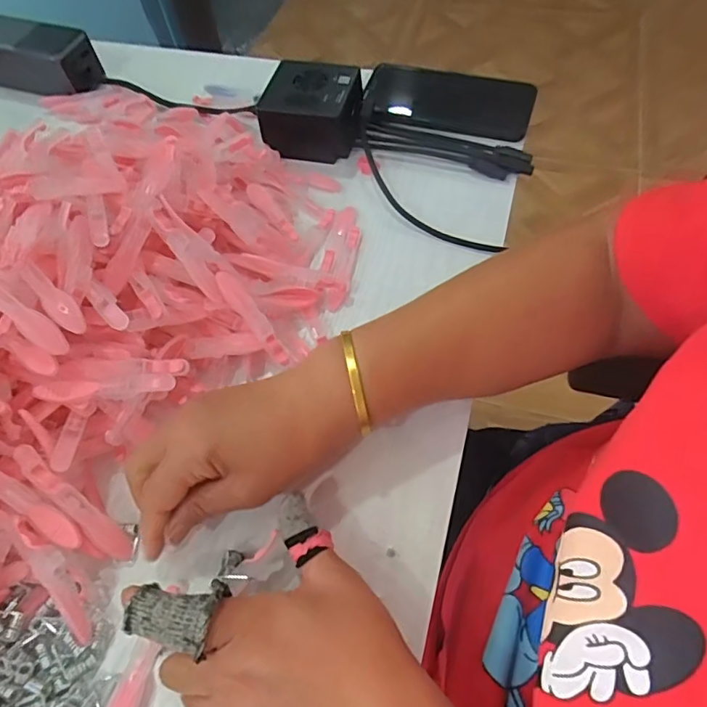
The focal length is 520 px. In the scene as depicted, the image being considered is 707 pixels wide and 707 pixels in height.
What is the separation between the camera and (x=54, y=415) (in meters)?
0.33

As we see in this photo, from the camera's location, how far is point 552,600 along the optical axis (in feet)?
0.79

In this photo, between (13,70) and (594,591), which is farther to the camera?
(13,70)

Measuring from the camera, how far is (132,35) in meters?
1.72

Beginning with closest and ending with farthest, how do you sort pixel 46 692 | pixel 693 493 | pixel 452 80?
1. pixel 693 493
2. pixel 46 692
3. pixel 452 80

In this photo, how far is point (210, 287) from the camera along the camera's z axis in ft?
1.14

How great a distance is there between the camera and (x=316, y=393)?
0.29 metres

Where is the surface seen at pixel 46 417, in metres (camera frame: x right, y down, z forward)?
(-0.191, 0.040, 0.325)

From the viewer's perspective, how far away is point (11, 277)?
302 millimetres

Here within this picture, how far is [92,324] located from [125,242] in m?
0.06

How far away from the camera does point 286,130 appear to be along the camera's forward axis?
1.476ft

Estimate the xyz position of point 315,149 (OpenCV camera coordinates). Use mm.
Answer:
(-34, -182, 464)

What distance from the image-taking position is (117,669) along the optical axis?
0.28 m

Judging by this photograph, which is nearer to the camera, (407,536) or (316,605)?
(316,605)

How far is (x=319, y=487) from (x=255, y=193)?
0.25 m

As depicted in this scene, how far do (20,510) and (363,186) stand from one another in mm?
342

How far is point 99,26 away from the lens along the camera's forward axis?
1683 millimetres

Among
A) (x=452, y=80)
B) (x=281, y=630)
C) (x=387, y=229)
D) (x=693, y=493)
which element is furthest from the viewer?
(x=452, y=80)

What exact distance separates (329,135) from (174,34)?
4.249ft

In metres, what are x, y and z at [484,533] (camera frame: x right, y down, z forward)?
(0.091, 0.126, 0.363)

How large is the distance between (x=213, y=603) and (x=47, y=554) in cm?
11.8

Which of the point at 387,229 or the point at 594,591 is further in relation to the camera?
the point at 387,229

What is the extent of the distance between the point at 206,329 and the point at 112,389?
7.4 cm
